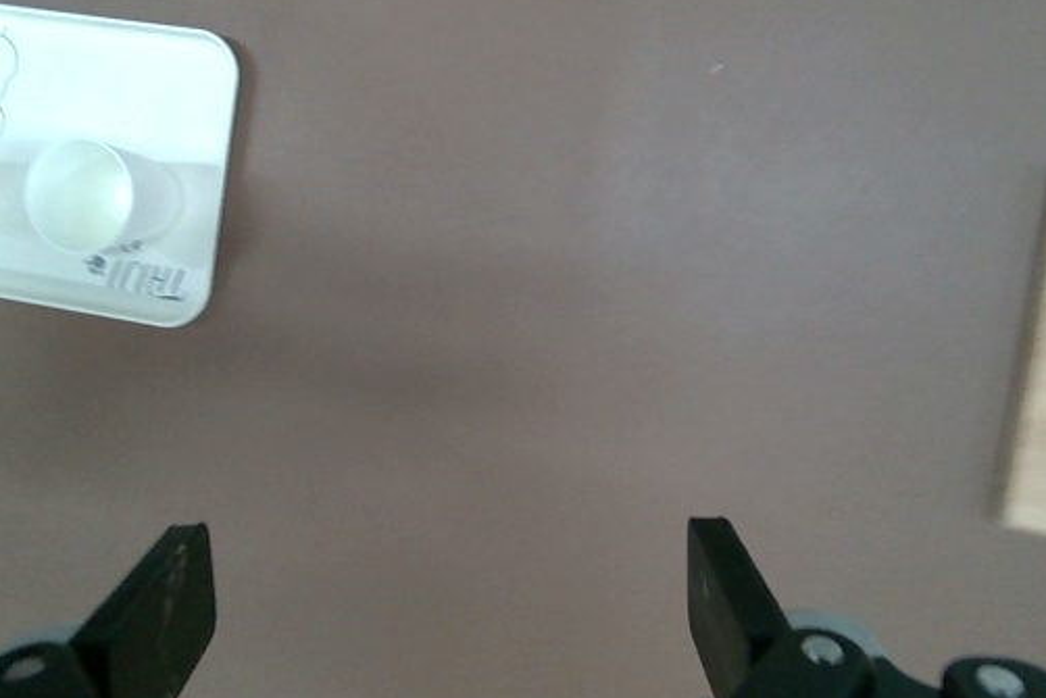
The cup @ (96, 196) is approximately 0.071m in width.
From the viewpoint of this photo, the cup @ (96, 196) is 0.546m away.
